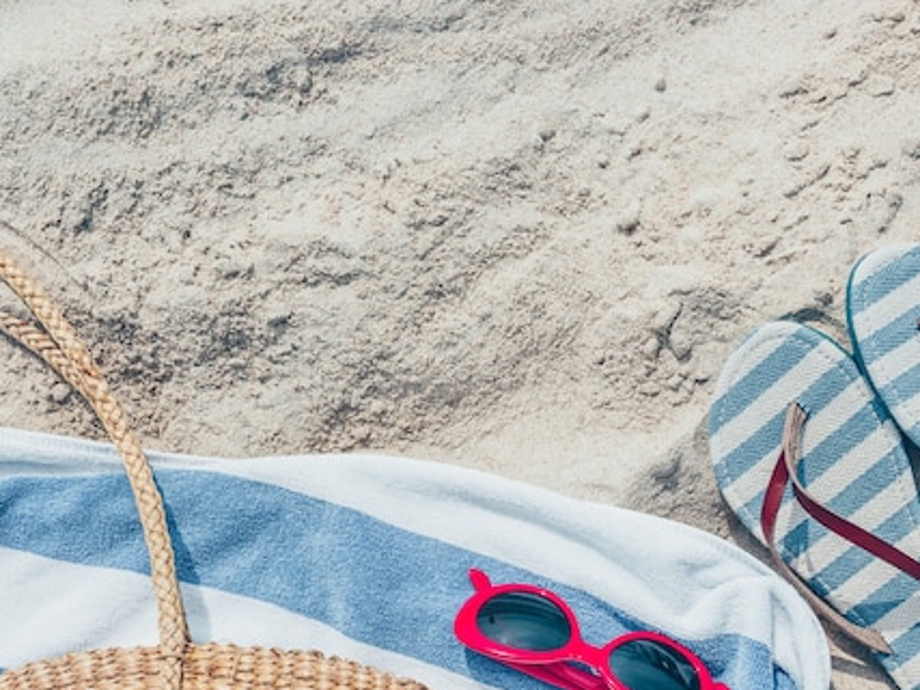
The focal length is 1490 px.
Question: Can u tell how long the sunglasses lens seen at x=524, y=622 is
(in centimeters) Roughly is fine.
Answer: Best guess, 5 centimeters.

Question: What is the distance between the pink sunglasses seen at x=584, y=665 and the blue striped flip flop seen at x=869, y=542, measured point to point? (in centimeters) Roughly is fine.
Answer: They're about 17 centimeters apart.

